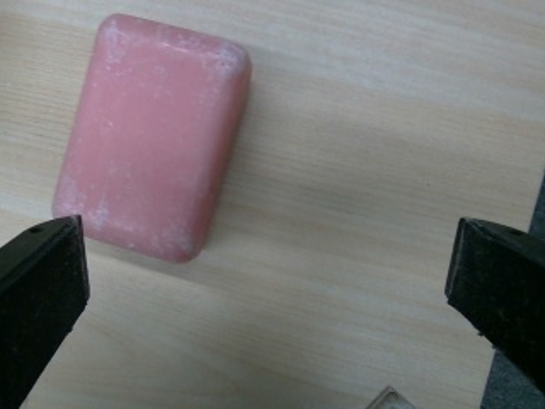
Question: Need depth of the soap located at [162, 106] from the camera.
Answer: ~120 mm

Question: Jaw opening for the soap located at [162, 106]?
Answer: ~53 mm

